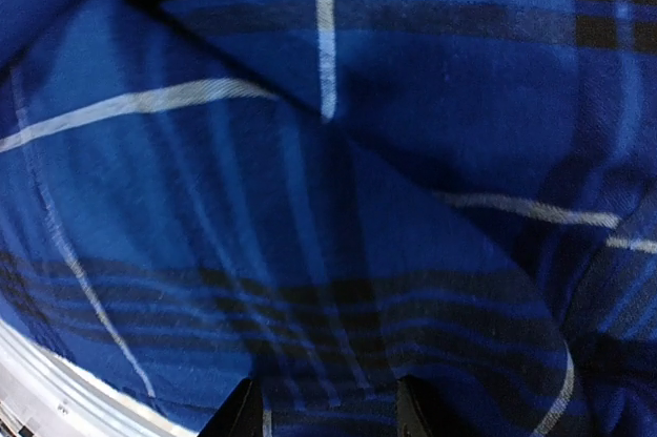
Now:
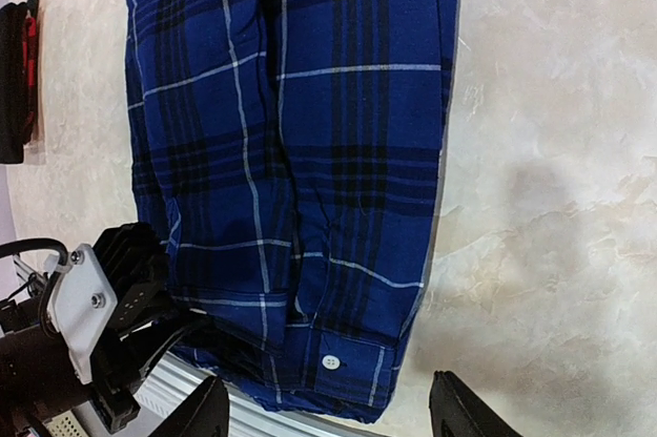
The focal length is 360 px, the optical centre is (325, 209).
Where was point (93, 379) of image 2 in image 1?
moved
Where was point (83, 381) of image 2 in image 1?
moved
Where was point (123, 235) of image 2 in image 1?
moved
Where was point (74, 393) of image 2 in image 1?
moved
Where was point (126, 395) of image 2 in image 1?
moved
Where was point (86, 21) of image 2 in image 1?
out of view
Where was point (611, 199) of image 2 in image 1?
out of view
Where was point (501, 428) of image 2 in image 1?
on the gripper
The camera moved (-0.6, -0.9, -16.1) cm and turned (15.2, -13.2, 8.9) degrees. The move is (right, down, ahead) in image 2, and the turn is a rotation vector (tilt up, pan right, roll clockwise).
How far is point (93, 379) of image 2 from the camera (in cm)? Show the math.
Match in image 1: it moved, so can't triangulate
Depth by eye ≈ 15.4 cm
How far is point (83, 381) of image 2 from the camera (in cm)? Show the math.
Match in image 1: it moved, so can't triangulate
Depth by eye ≈ 15.3 cm
